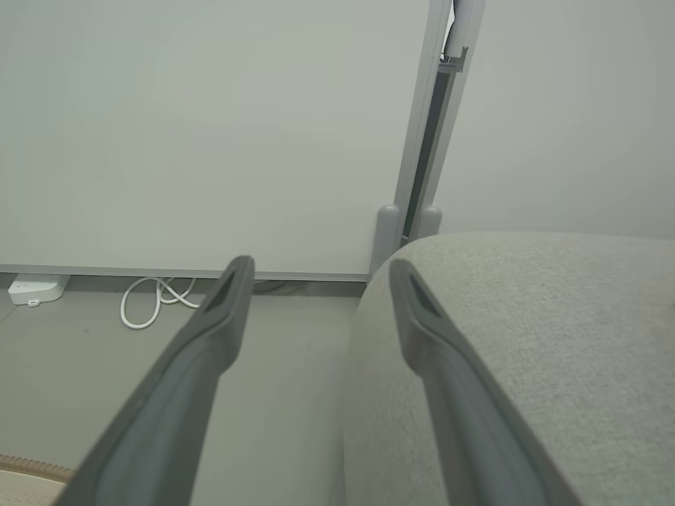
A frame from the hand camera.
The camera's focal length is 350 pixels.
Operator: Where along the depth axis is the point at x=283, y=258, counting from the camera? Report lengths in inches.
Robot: 26.9 inches
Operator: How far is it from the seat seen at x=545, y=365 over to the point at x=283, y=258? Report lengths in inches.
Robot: 21.2 inches
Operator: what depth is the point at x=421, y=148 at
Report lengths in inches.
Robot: 23.2 inches
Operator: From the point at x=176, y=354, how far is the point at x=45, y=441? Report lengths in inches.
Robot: 23.6 inches
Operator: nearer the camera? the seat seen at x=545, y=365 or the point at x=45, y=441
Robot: The seat seen at x=545, y=365
